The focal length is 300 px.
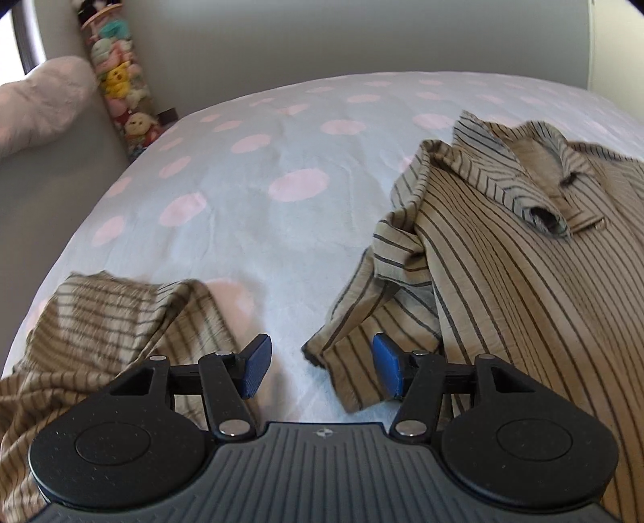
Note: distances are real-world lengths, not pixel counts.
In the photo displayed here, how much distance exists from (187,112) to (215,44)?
0.47 m

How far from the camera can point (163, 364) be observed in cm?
8.6

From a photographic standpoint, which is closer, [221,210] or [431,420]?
[431,420]

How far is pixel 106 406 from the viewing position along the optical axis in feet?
0.18

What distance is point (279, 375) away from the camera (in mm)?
173

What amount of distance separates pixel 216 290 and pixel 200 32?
1728mm

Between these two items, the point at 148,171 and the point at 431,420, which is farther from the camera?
the point at 148,171

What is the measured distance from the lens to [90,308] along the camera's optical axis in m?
0.20

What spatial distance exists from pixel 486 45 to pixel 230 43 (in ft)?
4.83

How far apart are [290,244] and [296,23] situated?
1.60m

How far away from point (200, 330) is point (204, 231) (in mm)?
139

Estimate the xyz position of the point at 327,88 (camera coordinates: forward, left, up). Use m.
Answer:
(0.667, -0.010, 0.458)

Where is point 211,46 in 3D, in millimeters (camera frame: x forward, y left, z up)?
(1244, 628, 1237)

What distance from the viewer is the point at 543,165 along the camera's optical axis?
11.32 inches

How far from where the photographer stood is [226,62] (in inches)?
52.43

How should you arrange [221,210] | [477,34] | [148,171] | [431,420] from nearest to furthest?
[431,420] < [221,210] < [148,171] < [477,34]

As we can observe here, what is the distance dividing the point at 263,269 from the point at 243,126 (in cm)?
43.2

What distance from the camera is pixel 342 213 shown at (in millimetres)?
274

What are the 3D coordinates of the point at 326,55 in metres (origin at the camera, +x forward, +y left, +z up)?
(1.337, -0.014, 1.162)

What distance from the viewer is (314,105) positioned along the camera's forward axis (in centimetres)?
55.7

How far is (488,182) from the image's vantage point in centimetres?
24.9

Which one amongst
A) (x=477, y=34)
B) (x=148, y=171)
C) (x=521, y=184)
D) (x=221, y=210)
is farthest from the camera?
(x=477, y=34)
